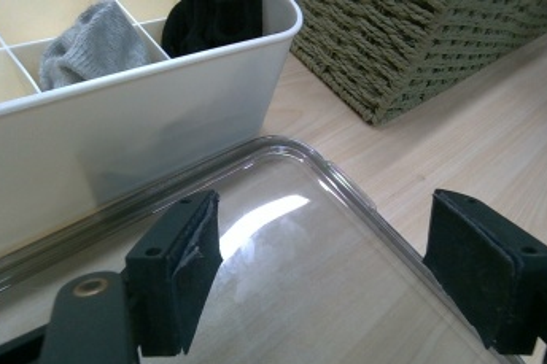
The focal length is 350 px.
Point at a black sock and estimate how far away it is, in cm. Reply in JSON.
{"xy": [212, 23], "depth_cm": 16.1}
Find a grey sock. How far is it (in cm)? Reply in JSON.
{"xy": [93, 43], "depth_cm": 13.3}
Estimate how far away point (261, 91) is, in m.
0.18
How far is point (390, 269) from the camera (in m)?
0.19
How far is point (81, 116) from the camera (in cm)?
11.5
